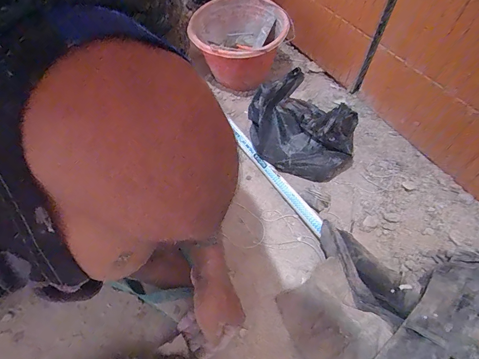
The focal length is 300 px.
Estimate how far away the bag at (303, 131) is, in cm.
61.0
